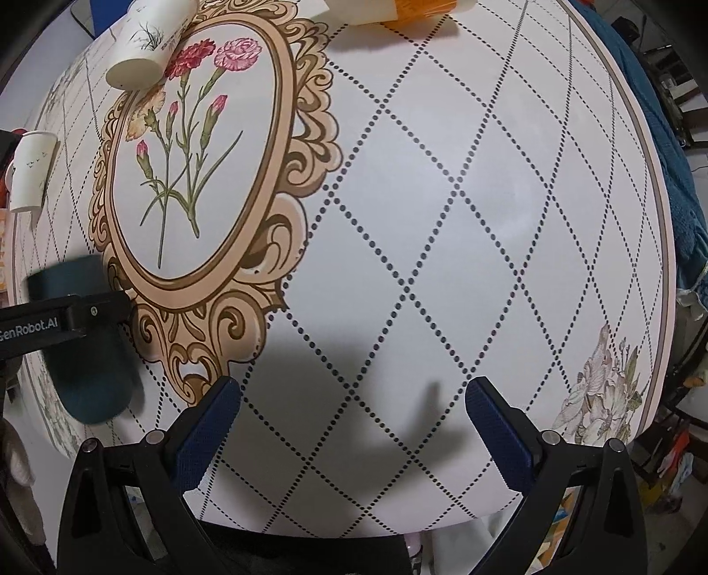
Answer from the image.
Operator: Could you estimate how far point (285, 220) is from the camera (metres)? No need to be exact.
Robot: 0.16 m.
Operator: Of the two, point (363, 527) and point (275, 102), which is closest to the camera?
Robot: Point (275, 102).
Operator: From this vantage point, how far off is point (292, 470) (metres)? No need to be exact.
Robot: 0.18 m.
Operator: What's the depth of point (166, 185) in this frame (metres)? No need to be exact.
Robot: 0.16 m.
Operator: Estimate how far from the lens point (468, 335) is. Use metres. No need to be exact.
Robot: 0.16 m.
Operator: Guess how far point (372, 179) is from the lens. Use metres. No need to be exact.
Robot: 0.15 m.
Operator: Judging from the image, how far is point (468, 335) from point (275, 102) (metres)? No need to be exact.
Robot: 0.20 m.
